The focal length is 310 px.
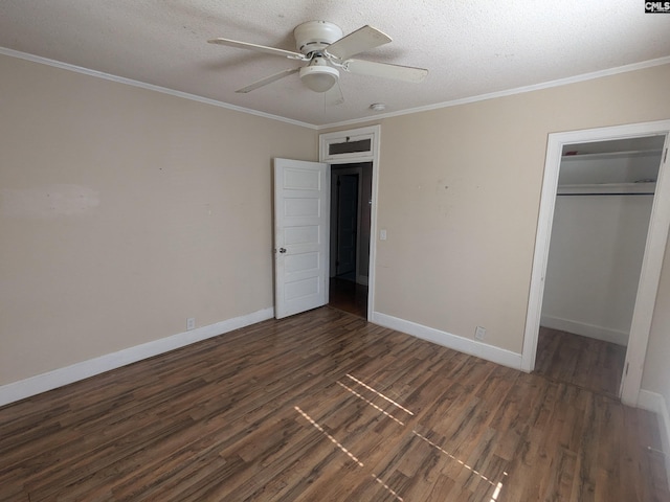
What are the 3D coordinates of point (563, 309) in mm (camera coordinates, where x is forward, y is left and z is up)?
(3730, -2734, -694)

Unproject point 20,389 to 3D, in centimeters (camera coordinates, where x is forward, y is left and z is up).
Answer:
(237, 238, -105)

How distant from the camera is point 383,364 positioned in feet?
9.86

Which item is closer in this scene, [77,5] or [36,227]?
[77,5]

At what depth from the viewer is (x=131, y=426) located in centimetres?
214

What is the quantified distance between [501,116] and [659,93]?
38.8 inches

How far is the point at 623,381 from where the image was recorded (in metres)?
2.43

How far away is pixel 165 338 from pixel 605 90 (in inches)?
170

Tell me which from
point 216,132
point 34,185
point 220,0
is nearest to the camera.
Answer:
point 220,0

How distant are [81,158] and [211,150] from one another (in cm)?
111

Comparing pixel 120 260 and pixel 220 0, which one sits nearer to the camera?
pixel 220 0

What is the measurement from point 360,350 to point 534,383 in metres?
1.56

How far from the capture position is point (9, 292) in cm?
228

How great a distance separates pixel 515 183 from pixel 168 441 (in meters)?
3.33

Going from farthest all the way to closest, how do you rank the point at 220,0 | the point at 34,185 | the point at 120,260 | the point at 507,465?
the point at 120,260 > the point at 34,185 > the point at 507,465 > the point at 220,0

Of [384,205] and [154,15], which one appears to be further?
[384,205]

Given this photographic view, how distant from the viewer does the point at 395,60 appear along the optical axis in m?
2.18

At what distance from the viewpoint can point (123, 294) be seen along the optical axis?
280cm

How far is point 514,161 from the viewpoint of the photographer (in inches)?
109

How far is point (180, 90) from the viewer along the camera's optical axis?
291 centimetres

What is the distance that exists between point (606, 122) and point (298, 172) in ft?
9.78

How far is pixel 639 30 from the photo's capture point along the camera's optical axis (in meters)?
1.73

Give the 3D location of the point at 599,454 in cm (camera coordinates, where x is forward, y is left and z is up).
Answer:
(195, -165, -127)
